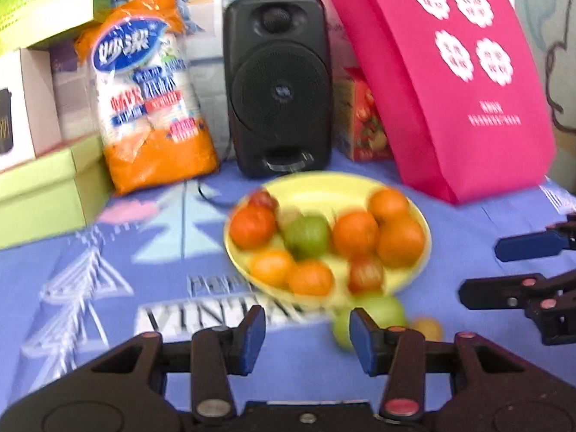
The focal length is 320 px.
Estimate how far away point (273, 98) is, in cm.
36.2
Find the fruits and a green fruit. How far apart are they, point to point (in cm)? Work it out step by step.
Fruits: pixel (324, 245), depth ≈ 27.7 cm
Green fruit: pixel (380, 309), depth ≈ 19.8 cm
Difference in the image plane ≈ 5.0 cm
Depth difference = 27.7 - 19.8 = 7.9 cm
Straight-line distance = √(difference in the image plane² + depth difference²) = √(5.0² + 7.9²) = 9.3 cm
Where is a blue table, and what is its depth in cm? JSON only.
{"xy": [79, 318], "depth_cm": 21.8}
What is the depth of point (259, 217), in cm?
29.2
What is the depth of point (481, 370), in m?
0.07
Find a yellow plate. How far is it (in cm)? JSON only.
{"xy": [407, 276], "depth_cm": 25.1}
